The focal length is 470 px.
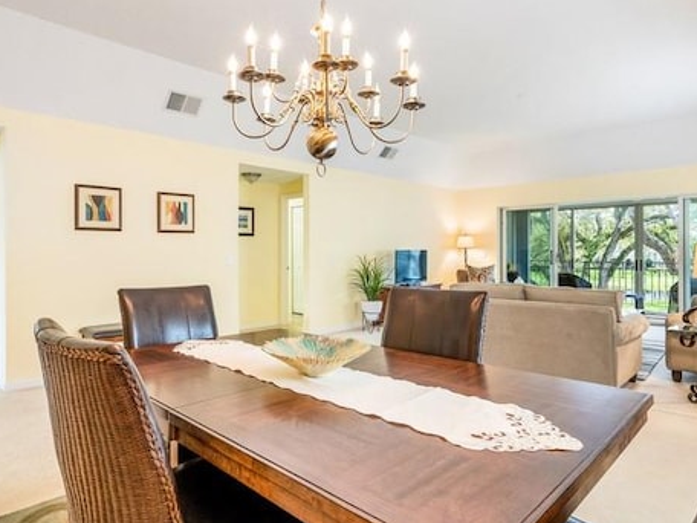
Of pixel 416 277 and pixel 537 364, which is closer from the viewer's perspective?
pixel 537 364

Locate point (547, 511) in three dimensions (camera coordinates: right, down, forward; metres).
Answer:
(0.33, 0.42, 0.83)

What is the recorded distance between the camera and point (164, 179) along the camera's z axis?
15.0ft

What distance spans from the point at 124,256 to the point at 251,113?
1.93m

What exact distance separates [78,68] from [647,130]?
6900 millimetres

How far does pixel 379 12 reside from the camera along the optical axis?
327cm

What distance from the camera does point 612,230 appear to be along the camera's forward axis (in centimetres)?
745

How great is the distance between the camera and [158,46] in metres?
3.59

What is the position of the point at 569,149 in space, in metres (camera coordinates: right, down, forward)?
(3.27, -1.69, 7.27)

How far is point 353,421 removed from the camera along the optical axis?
1209 millimetres

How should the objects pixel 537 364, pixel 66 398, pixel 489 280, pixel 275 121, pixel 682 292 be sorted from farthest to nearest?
pixel 489 280, pixel 682 292, pixel 537 364, pixel 275 121, pixel 66 398

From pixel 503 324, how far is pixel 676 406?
127cm

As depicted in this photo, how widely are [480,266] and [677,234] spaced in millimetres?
2707

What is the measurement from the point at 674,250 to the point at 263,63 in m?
6.20

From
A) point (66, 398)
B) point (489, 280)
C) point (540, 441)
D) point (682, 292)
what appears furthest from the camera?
point (489, 280)

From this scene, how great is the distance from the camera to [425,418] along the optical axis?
124 cm

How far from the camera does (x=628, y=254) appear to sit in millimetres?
7371

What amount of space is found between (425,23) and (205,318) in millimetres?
2660

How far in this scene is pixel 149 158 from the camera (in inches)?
175

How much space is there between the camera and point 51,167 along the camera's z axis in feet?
12.5

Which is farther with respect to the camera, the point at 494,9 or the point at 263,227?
the point at 263,227

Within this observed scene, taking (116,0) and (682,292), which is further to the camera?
(682,292)

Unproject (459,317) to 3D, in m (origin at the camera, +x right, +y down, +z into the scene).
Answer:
(0.47, 0.24, 2.10)
